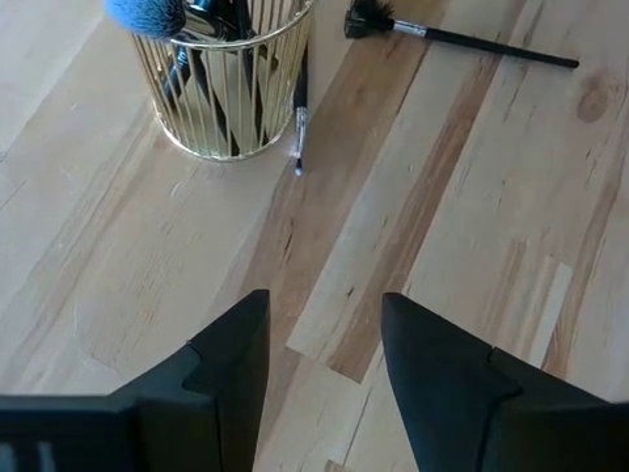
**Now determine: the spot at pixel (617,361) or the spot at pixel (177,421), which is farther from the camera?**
spot at pixel (617,361)

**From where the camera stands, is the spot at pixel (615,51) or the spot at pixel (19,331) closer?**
spot at pixel (19,331)

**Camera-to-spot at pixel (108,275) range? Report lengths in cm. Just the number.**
21.0

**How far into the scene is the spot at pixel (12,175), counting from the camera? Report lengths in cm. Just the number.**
21.2

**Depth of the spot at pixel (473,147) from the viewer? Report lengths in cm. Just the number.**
25.6

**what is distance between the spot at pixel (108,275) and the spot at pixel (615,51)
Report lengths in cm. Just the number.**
34.3

